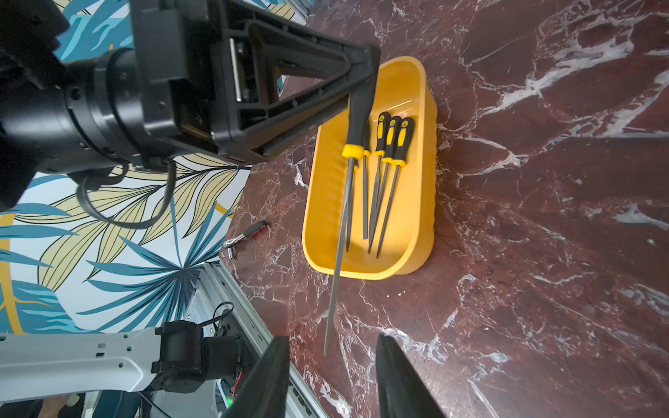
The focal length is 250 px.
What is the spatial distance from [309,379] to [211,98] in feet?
1.175

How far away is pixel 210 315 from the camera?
0.598m

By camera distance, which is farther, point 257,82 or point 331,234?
point 331,234

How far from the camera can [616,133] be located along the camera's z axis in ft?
0.670

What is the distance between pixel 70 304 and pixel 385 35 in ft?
2.710

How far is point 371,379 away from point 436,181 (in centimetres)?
22.6

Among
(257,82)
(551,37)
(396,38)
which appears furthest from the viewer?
(396,38)

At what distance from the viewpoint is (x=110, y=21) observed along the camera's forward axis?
0.476m

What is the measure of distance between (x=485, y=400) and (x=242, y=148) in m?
0.270

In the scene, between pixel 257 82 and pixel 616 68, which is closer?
pixel 257 82

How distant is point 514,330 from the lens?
21.7cm

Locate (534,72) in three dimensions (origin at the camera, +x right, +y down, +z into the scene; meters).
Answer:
(0.204, -0.130, 0.256)

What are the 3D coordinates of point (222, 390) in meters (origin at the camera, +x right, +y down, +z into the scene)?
(-0.216, 0.325, 0.484)

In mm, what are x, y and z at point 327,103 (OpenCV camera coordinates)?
(-4, -54, 137)

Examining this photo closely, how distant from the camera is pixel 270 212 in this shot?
539mm

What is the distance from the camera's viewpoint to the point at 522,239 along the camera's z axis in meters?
0.229

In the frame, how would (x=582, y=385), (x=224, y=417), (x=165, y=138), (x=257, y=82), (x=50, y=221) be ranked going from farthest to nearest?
(x=50, y=221)
(x=582, y=385)
(x=257, y=82)
(x=165, y=138)
(x=224, y=417)

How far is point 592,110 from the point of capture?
0.715 feet

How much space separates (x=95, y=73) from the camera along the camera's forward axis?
0.406 feet

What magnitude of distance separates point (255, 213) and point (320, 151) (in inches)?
11.20

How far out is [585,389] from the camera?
0.601 feet

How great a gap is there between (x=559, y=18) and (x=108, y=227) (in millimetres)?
819

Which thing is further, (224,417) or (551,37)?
(551,37)
